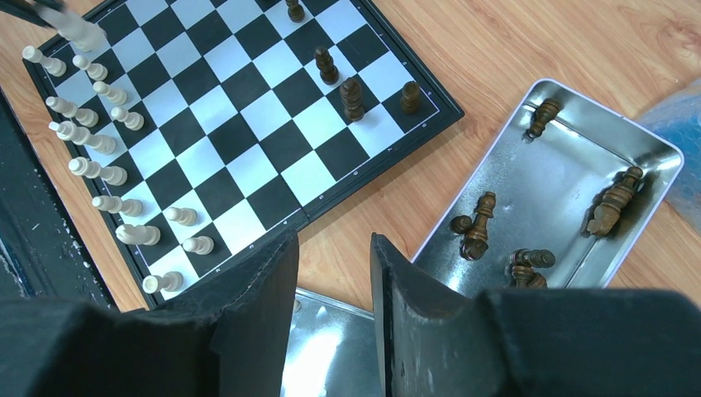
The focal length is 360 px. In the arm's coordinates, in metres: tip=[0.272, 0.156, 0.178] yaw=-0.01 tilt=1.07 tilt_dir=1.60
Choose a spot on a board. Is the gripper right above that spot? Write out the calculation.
Board: at (249, 152)
Where the gripper would land: (358, 252)
Error right in the picture ≈ -0.095 m
Error up in the picture ≈ 0.088 m
Picture right, in the arm's axes = (cos(yaw), sin(yaw)) = (cos(-0.01), sin(-0.01)) = (1.000, -0.010)
Picture up, in the arm's axes = (-sin(yaw), cos(yaw)) = (0.010, 1.000)
Move = error right × picture right + error up × picture up = -0.095 × (1.000, -0.010) + 0.088 × (0.010, 1.000) = (-0.094, 0.089) m
Target = tip + move = (0.272, 0.156) + (-0.094, 0.089) = (0.178, 0.245) m
Distance to move = √((-0.094)² + 0.089²) = 0.129 m
Lined up (within 0.02 m)? 0.129 ≥ 0.02, so no
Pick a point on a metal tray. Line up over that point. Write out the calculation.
Metal tray: at (548, 174)
Where the gripper would land: (358, 252)
Error right in the picture ≈ 0.163 m
Error up in the picture ≈ 0.065 m
Picture right, in the arm's axes = (cos(yaw), sin(yaw)) = (cos(-0.01), sin(-0.01)) = (1.000, -0.010)
Picture up, in the arm's axes = (-sin(yaw), cos(yaw)) = (0.010, 1.000)
Move = error right × picture right + error up × picture up = 0.163 × (1.000, -0.010) + 0.065 × (0.010, 1.000) = (0.164, 0.063) m
Target = tip + move = (0.272, 0.156) + (0.164, 0.063) = (0.436, 0.219) m
Distance to move = √(0.164² + 0.063²) = 0.176 m
Lined up before moving (within 0.02 m)? 0.176 ≥ 0.02, so no
